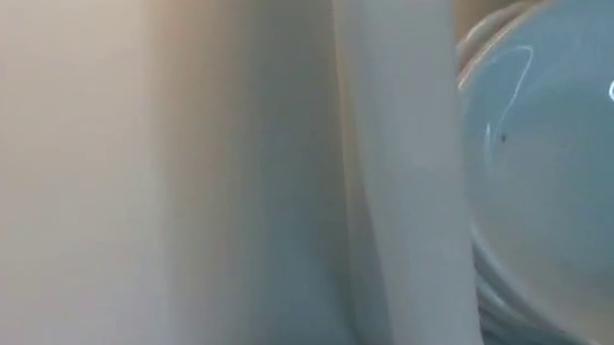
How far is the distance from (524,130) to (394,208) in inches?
4.81

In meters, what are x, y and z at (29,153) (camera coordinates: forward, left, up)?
(0.422, 0.118, 0.008)

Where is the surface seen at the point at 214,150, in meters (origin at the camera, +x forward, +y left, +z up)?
(0.444, 0.040, 0.010)

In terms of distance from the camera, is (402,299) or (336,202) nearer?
(402,299)

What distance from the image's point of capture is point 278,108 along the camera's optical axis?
1.496ft

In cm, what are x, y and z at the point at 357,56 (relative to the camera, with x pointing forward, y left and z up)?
(31.6, -1.5, 3.6)

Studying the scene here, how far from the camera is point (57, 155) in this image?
1.393 feet

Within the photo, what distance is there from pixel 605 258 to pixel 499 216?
0.140ft

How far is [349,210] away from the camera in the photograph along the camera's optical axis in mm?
447

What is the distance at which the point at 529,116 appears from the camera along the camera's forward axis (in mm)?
410

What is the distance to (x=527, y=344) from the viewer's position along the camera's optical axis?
1.221 ft

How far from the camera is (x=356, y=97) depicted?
31.8cm

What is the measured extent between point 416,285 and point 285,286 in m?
0.14

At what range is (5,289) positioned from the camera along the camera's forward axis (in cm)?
40.6

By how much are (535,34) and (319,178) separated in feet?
0.36

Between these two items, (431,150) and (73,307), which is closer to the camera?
(431,150)

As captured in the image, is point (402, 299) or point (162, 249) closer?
point (402, 299)

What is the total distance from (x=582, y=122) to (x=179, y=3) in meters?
0.18

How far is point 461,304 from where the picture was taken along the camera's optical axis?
0.30 m

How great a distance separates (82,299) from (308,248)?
0.10 metres

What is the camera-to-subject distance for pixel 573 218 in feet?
1.31
